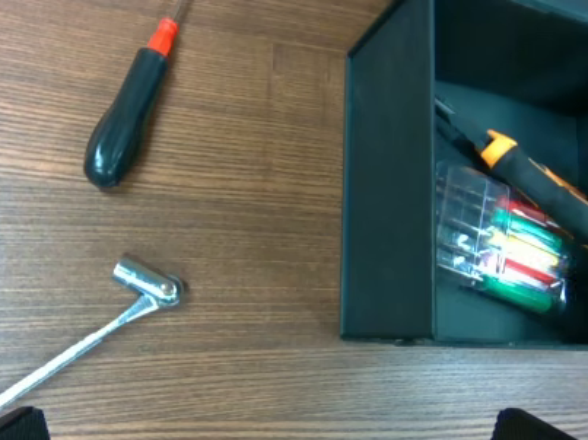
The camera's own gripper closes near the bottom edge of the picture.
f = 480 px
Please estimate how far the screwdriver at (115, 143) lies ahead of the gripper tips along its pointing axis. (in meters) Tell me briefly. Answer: About 0.158m, forward only.
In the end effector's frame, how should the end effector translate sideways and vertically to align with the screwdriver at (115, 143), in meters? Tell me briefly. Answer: The gripper should go 0.075m to the left and 0.024m up.
